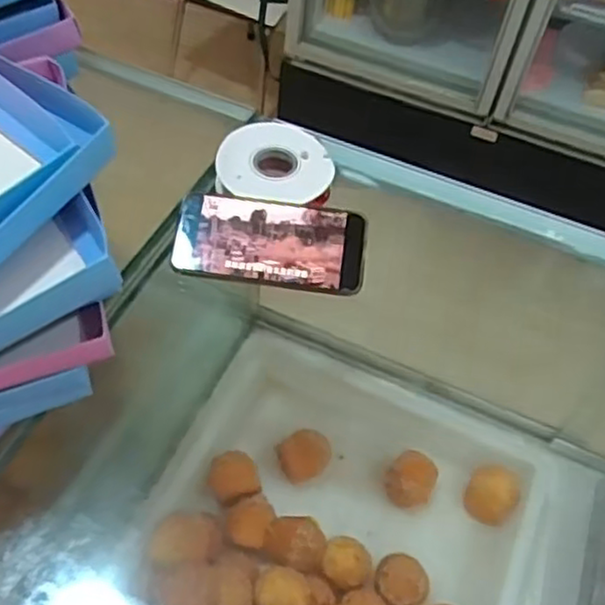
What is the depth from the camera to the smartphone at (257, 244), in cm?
60.3
